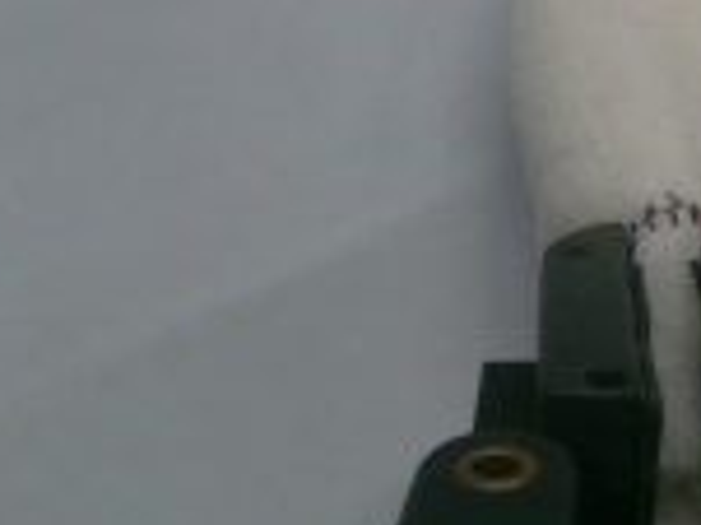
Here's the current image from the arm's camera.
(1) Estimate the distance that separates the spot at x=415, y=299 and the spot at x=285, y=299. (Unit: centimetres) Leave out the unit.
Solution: 1.6
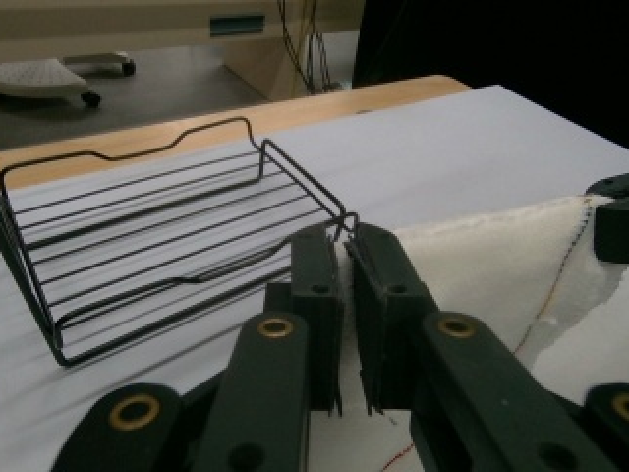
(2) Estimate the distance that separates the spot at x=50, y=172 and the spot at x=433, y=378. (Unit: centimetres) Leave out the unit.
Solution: 42.1
